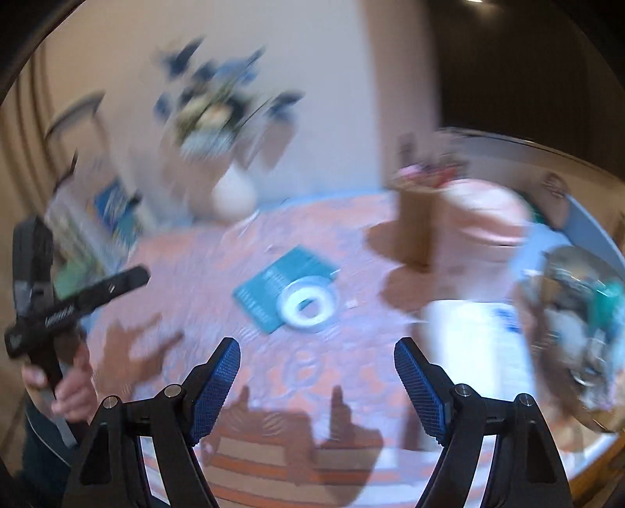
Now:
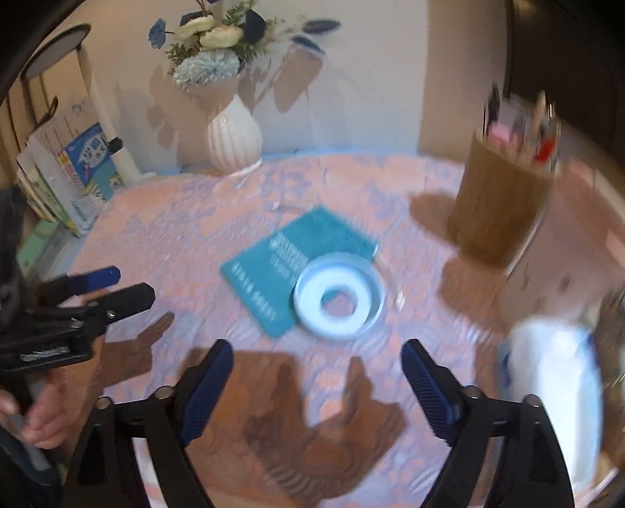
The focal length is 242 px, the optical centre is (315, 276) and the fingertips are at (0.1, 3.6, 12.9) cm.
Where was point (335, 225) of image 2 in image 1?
[310, 257]
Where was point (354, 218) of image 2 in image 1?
[324, 250]
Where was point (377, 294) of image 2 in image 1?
[334, 299]
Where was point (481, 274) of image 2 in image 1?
[414, 279]
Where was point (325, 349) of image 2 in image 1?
[300, 337]
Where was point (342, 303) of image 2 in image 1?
[311, 308]
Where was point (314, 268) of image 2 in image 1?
[293, 287]
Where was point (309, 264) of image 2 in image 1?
[291, 285]
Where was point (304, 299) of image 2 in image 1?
[286, 307]
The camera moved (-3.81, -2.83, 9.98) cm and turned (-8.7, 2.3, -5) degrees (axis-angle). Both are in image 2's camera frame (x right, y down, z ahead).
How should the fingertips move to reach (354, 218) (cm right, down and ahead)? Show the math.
In image 1: (324, 250)
Lens distortion: small
Without the rotation = (324, 250) rotated by (8.7, -2.3, 5) degrees = (318, 212)
Parallax in x = 318 - 354 = -36 px
Pixels from centre = 318 - 315 = 3 px
Depth = (focal length * move right - pixels from centre * move ahead) / parallax = (242 * (-3.81) - 3 * 9.98) / (-36) = (-922.02 - 29.94) / (-36) = -951.96 / (-36) = 26.4 cm
Right of the camera ≈ 4.4 cm
Down from the camera ≈ -6.5 cm
From the fingertips = (right, down, depth) - fingertips = (4.4, -6.5, 26.4) - (0.1, 3.6, 12.9) = (4.3, -10.1, 13.5) cm
Would closing now pinch that exact spot? no
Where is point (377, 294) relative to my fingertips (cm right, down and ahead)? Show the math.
In image 1: (334, 299)
Lens distortion: small
Without the rotation = (334, 299) rotated by (8.7, -2.3, 5) degrees = (324, 263)
Parallax in x = 324 - 377 = -53 px
Pixels from centre = 324 - 315 = 9 px
Depth = (focal length * move right - pixels from centre * move ahead) / parallax = (242 * (-3.81) - 9 * 9.98) / (-53) = (-922.02 - 89.82) / (-53) = -1011.84 / (-53) = 19.1 cm
Right of the camera ≈ 5.1 cm
Down from the camera ≈ 1.4 cm
From the fingertips = (right, down, depth) - fingertips = (5.1, 1.4, 19.1) - (0.1, 3.6, 12.9) = (5.0, -2.2, 6.2) cm
Would closing now pinch that exact spot? no
